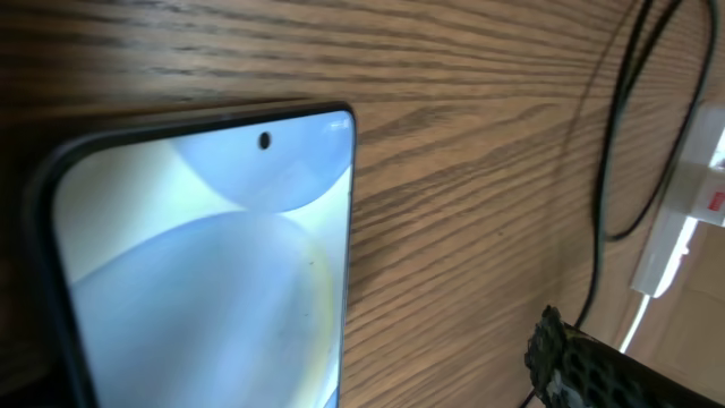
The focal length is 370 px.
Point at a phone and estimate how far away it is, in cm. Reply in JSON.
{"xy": [187, 217], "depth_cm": 7.4}
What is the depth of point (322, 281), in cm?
10.8
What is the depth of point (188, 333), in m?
0.083
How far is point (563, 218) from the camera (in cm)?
23.0
